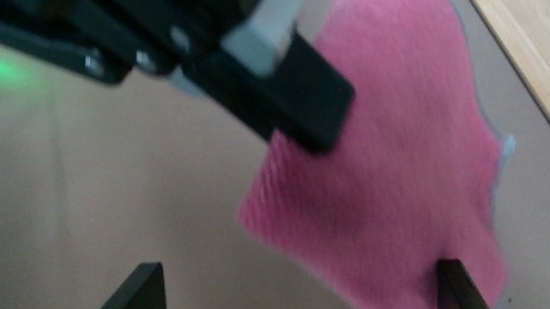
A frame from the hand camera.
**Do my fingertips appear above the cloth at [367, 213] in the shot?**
No.

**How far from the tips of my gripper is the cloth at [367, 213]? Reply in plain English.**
The distance from the fingertips to the cloth at [367, 213] is 3.9 centimeters.

